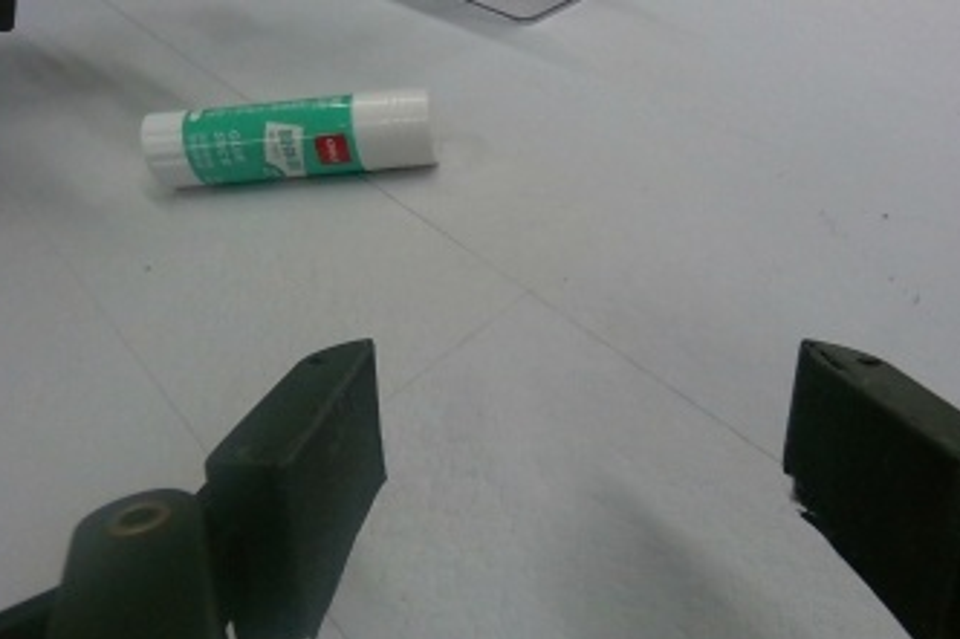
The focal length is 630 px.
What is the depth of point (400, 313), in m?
0.179
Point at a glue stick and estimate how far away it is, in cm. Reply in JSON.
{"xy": [348, 134], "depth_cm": 20.5}
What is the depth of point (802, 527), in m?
0.134
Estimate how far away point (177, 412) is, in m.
0.164
